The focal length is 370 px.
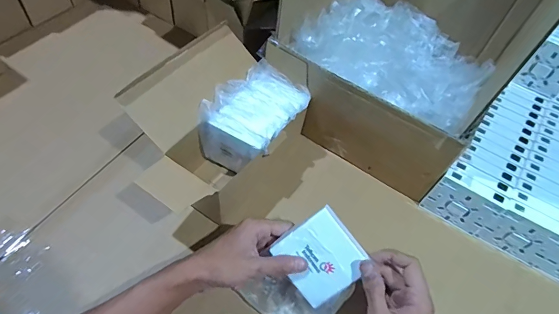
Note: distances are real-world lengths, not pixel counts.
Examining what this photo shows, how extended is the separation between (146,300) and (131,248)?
0.125 m

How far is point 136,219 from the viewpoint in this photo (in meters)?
0.511

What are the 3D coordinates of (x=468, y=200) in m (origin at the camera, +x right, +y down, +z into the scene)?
(0.263, 0.060, 0.516)

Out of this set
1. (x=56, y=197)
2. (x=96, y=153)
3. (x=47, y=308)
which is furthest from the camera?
(x=96, y=153)

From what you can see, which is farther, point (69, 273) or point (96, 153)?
point (96, 153)

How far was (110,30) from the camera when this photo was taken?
0.726 metres

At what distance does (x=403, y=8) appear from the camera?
678mm

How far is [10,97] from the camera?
59.9cm

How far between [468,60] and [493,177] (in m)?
0.260

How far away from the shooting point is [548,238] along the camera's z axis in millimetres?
487

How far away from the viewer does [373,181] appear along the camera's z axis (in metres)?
0.764

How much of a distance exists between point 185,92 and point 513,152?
488 mm

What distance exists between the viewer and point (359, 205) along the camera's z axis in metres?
0.779

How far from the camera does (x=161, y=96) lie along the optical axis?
0.497 meters

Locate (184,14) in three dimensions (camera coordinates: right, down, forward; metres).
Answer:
(-0.196, -0.295, 0.756)

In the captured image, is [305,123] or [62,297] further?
[305,123]

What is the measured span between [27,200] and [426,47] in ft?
2.214

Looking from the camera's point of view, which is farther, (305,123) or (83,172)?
(305,123)

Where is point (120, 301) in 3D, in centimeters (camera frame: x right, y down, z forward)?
(-16.3, 14.9, 37.7)

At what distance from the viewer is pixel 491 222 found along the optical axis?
0.517 meters

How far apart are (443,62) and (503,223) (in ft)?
0.960

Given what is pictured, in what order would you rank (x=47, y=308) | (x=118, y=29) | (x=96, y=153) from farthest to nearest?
(x=118, y=29) → (x=96, y=153) → (x=47, y=308)

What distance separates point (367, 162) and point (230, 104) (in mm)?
235
